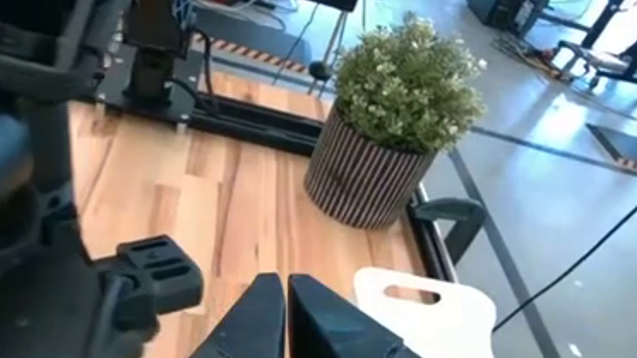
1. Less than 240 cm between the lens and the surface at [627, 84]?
no
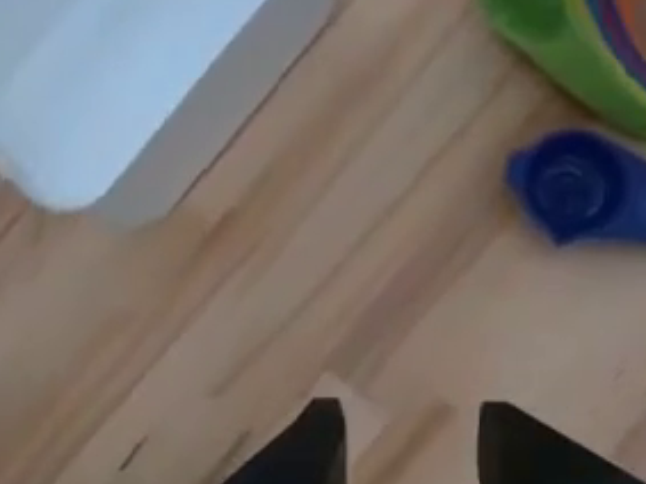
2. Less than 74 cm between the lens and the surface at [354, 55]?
yes
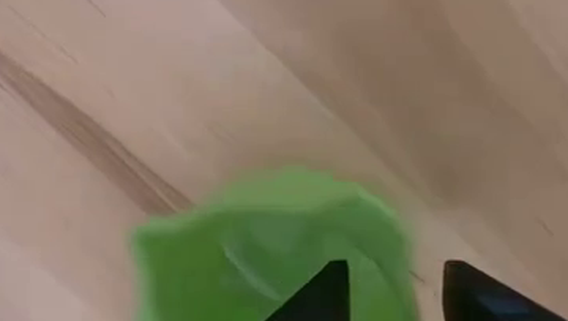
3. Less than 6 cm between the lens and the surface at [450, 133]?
no
